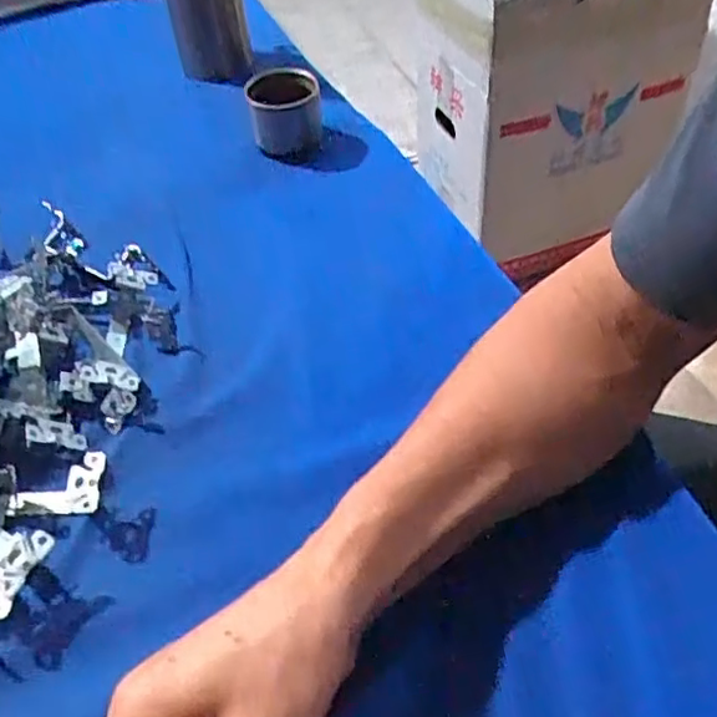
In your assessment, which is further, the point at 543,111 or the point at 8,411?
the point at 543,111

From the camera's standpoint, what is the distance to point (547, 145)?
115.8 centimetres

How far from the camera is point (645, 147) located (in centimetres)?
124.1

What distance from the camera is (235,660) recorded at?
0.28 m

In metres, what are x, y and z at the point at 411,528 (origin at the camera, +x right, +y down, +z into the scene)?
(0.024, 0.076, 0.329)

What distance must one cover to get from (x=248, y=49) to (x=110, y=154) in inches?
15.34

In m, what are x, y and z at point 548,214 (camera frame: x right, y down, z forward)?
(0.328, -0.248, 1.267)

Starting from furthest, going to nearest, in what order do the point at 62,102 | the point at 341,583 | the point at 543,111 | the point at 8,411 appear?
the point at 543,111 > the point at 62,102 > the point at 8,411 > the point at 341,583

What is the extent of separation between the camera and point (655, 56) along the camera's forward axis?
1138 millimetres

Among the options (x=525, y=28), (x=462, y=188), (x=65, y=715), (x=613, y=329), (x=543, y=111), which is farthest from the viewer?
(x=462, y=188)

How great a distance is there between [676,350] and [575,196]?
3.008 ft

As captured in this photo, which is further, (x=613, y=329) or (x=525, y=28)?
(x=525, y=28)

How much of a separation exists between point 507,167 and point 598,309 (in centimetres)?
84.6

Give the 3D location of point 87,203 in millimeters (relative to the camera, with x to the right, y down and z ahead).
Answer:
(-401, -230, 1088)

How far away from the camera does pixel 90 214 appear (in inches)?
43.41

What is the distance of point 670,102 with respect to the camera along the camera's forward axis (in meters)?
1.22

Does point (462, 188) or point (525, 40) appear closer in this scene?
point (525, 40)

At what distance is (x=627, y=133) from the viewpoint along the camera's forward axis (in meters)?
1.20

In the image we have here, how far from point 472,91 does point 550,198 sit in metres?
0.22

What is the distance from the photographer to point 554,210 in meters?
1.26

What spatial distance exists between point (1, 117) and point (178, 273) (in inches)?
12.62

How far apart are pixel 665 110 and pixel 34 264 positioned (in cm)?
107.7

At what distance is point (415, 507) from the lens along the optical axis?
332 millimetres
